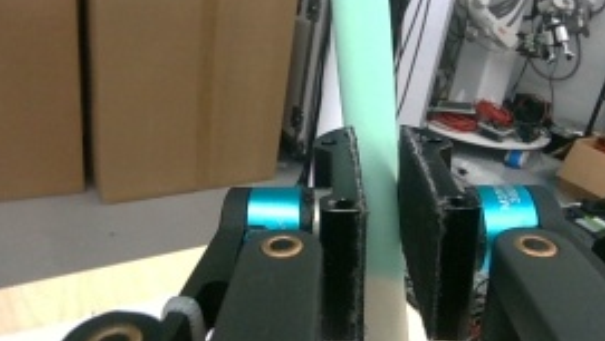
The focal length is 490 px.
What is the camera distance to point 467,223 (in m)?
0.071

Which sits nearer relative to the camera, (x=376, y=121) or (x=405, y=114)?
(x=376, y=121)

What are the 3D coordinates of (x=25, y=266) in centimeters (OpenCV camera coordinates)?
(-81.4, 28.2, 148.0)

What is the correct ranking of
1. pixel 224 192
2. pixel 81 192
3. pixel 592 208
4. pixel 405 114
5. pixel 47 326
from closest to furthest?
pixel 47 326, pixel 592 208, pixel 81 192, pixel 224 192, pixel 405 114

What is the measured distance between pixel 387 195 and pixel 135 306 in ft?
1.696

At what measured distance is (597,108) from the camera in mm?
2778

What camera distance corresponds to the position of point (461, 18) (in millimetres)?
2758

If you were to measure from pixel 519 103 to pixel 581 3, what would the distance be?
2.343 feet

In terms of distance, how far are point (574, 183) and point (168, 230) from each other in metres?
1.955

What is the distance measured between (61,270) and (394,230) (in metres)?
1.606

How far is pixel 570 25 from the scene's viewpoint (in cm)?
273.1

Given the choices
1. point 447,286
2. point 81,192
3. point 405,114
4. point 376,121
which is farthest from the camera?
point 405,114

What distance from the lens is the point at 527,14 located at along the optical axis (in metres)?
2.738

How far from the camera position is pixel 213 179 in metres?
2.030

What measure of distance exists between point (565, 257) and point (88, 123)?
1.946m

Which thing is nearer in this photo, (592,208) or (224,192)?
(592,208)

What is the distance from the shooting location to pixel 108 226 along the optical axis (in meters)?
1.738

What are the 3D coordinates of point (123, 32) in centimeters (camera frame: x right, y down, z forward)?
(-58.2, -45.4, 160.2)

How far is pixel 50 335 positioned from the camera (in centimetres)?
48.5

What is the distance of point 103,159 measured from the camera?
1.759 m

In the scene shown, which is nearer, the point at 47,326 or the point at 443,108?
the point at 47,326

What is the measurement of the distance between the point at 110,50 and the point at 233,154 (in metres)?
0.637

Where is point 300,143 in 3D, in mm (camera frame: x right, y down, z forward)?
(-7, -131, 2358)
